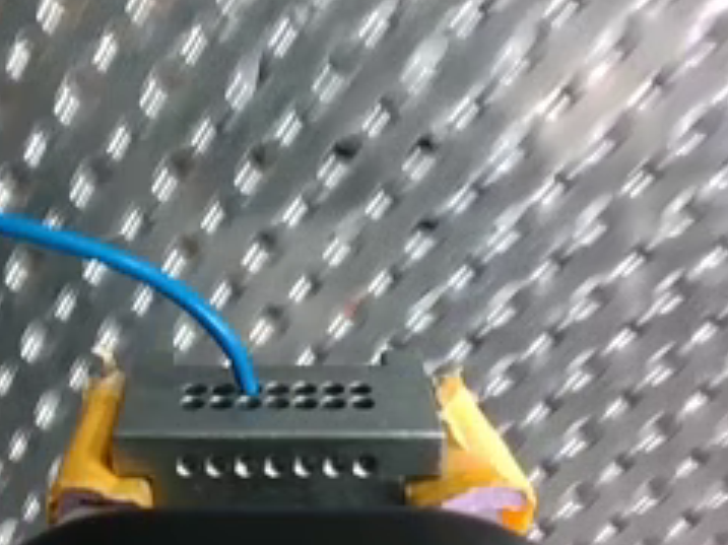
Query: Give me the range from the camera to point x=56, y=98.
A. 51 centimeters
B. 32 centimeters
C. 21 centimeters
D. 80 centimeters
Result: C. 21 centimeters
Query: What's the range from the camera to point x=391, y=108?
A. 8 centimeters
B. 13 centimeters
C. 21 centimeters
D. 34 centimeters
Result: C. 21 centimeters
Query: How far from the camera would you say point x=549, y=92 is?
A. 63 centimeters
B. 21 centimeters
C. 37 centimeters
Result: B. 21 centimeters
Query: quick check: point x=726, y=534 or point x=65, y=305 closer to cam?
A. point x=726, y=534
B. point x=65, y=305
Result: B. point x=65, y=305
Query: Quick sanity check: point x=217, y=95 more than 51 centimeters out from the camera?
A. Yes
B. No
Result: B. No
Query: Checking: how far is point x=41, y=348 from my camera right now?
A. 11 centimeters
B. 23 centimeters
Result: B. 23 centimeters
